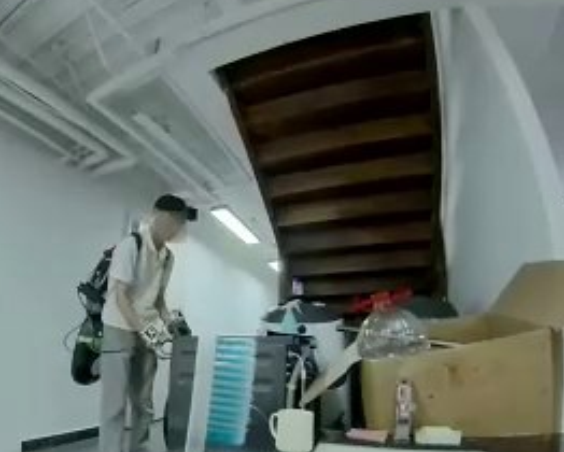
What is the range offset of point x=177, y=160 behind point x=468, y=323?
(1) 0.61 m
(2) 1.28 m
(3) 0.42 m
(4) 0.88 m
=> (2)
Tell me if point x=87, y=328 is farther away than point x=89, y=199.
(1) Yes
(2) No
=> (2)
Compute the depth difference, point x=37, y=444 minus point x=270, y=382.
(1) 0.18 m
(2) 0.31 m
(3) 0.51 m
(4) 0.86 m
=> (2)
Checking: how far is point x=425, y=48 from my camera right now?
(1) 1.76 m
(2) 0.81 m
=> (1)
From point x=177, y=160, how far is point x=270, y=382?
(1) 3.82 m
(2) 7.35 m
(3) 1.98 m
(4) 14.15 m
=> (3)
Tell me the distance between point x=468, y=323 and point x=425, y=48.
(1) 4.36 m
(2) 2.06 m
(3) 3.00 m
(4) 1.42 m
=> (4)
